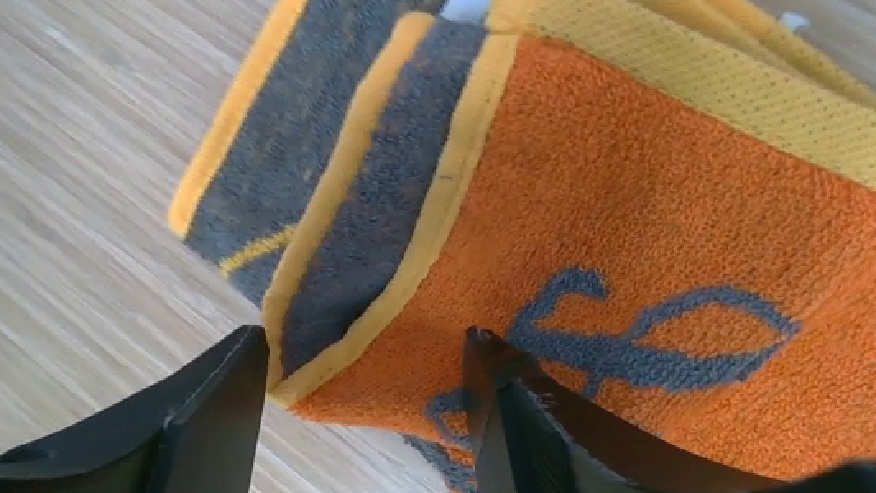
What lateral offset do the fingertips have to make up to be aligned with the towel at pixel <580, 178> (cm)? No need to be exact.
right by 4
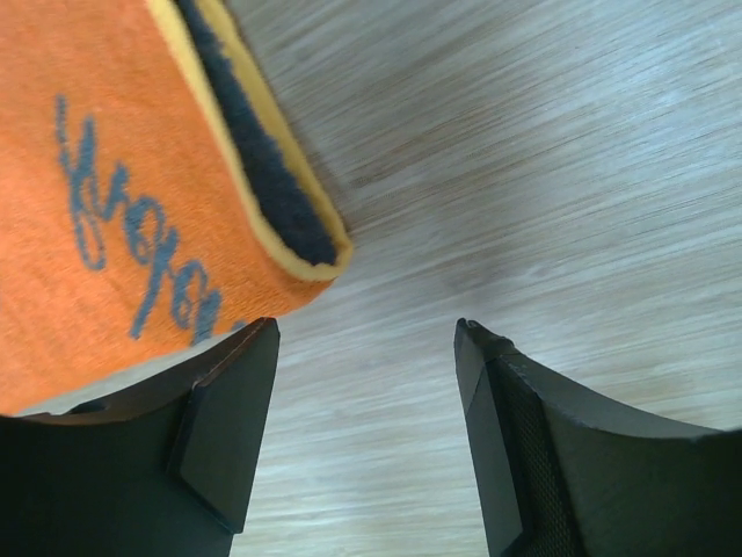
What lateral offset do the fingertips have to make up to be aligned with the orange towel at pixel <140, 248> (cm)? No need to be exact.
left by 9
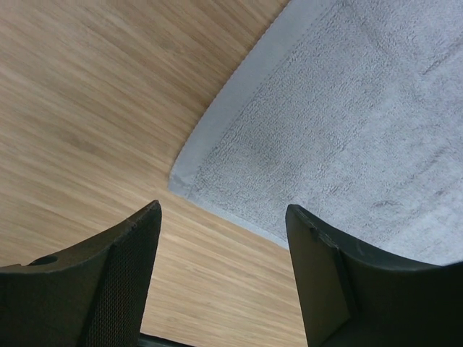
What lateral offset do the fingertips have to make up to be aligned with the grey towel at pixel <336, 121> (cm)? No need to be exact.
right by 6
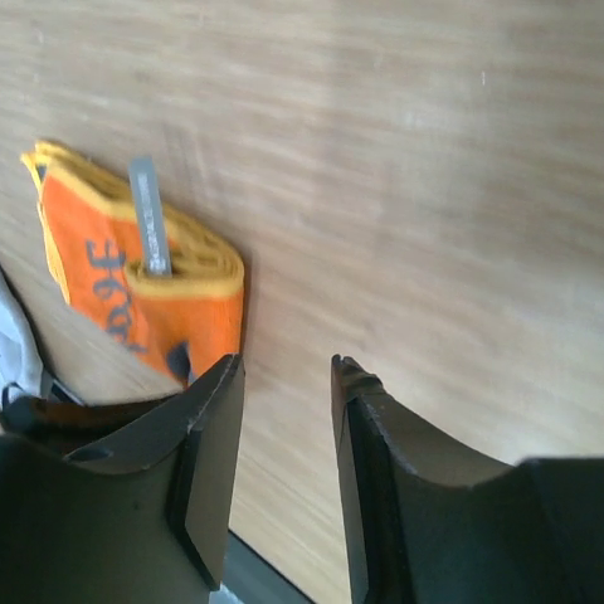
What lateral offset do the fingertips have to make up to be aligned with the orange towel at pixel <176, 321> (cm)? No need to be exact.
left by 6
